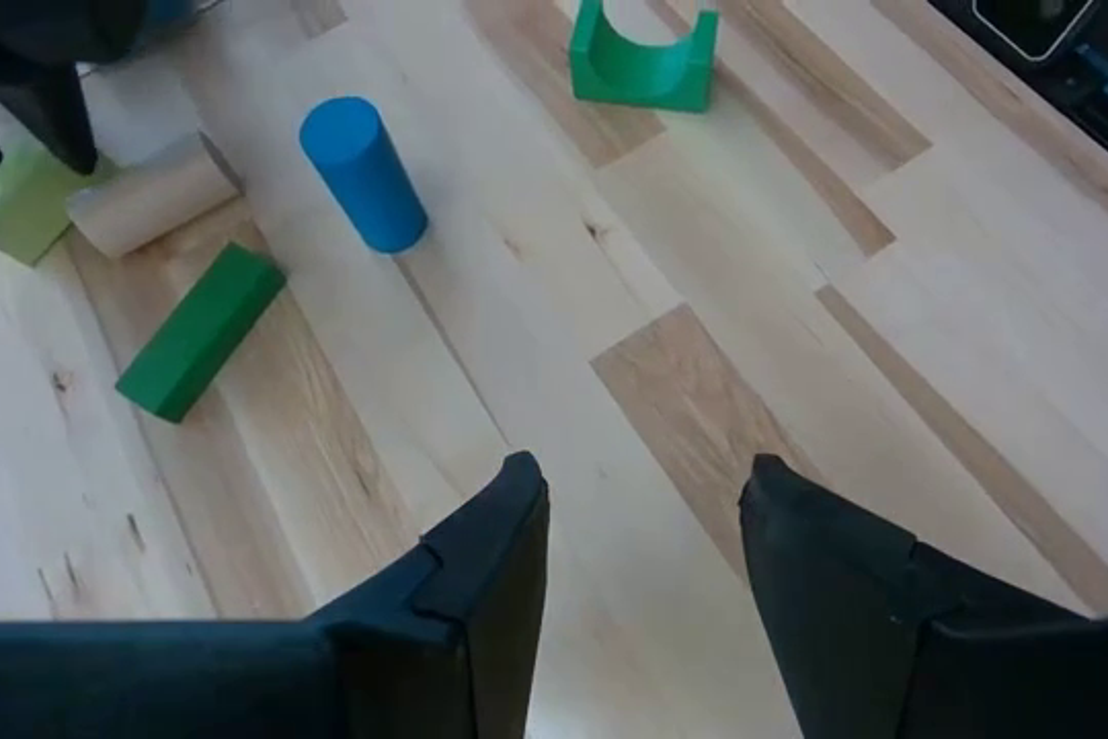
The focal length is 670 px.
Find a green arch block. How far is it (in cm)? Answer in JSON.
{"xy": [645, 54], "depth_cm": 29.7}
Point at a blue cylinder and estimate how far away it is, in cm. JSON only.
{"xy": [364, 173], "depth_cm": 23.7}
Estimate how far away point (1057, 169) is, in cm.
27.3
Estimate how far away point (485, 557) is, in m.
0.070
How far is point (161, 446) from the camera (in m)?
0.262
